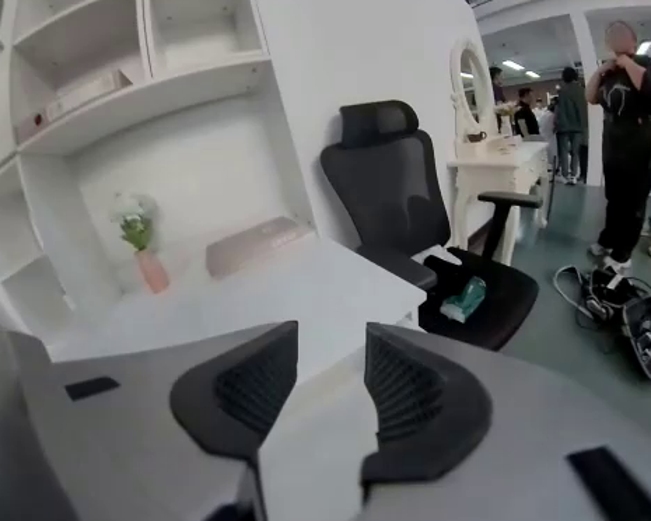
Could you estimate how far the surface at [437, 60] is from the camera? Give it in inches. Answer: It's about 32.9 inches away.
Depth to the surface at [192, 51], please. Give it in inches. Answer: Somewhere near 16.7 inches.
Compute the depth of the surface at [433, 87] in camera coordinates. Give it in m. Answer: Somewhere near 0.889 metres.
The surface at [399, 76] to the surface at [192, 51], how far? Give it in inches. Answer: I'd say 36.7 inches.
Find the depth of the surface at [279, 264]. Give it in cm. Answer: 52.7 centimetres.
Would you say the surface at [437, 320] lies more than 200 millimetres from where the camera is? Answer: yes
